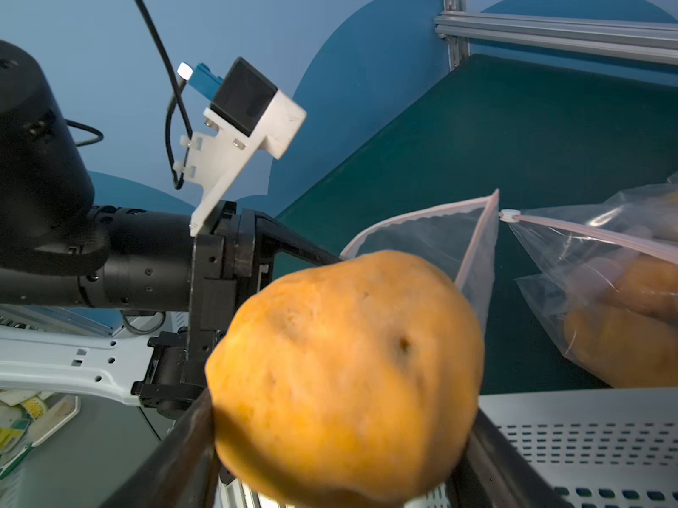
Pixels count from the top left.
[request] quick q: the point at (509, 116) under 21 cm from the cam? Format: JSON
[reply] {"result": false}
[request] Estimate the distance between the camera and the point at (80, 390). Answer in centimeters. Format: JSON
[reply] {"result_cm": 29.0}
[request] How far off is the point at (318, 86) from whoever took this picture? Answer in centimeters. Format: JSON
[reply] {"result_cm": 56.7}
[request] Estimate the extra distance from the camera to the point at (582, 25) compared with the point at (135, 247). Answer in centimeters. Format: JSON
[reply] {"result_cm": 28.8}
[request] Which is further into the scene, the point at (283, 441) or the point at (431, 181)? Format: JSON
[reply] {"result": "point at (431, 181)"}
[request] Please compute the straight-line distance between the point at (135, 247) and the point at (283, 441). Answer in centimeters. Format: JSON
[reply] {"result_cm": 14.9}
